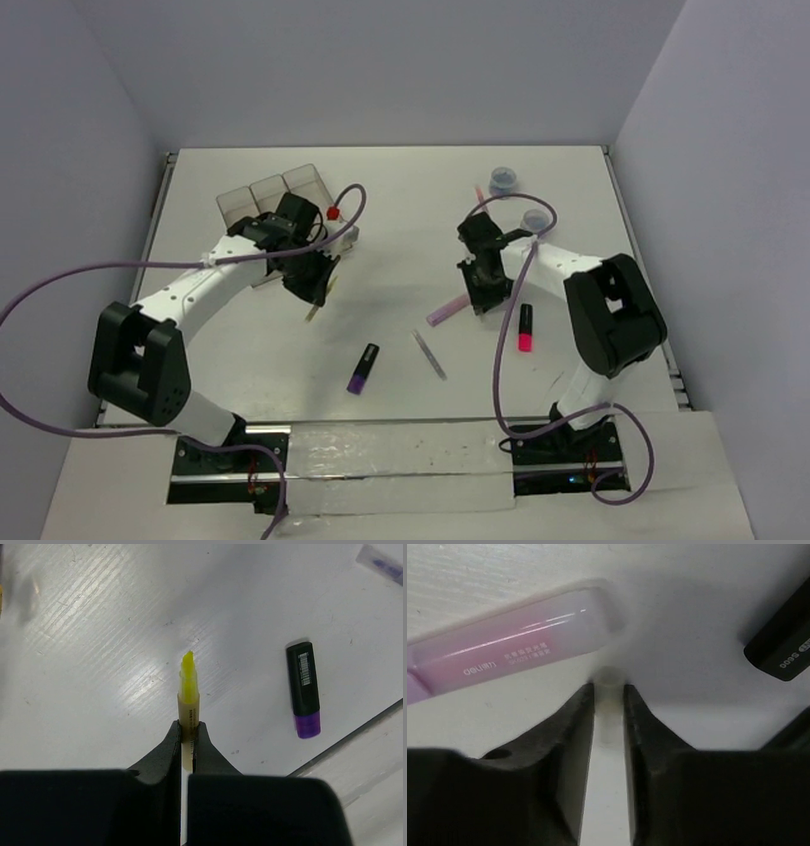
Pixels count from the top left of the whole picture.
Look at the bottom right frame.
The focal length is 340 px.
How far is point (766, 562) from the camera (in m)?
0.113
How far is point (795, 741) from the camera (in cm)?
15.5
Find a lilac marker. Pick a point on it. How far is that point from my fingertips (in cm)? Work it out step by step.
Where the fingertips would meet: at (607, 692), depth ≈ 14.9 cm
Lilac marker: at (483, 660), depth ≈ 13.2 cm
Forward = object depth − fingertip depth = 13.2 − 14.9 = -1.7 cm
Right of the fingertips ≈ -4.8 cm
Down from the fingertips ≈ -1.4 cm
Total distance = √(forward² + right² + down²) = √((-1.7)² + (-4.8)² + (-1.4)²) = 5.3 cm
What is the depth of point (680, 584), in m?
0.119
